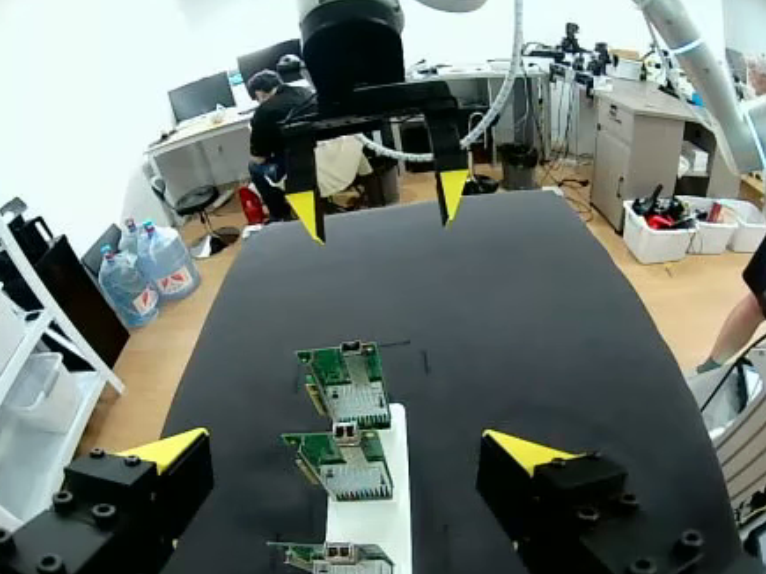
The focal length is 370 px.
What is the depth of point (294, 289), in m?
0.61
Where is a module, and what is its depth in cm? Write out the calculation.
Pixel: (344, 375)
Edge pixels: (311, 394), (382, 381)
Size in pixels = sqrt((382 - 311)**2 + (394 - 381)**2) = 72 px
Actual size ~ 6.4 cm
Distance from the camera = focal length * actual size / size in pixels = 370 * 6.4 / 72 = 32.9 cm
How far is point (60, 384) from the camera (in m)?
1.21
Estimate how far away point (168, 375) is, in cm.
160.6
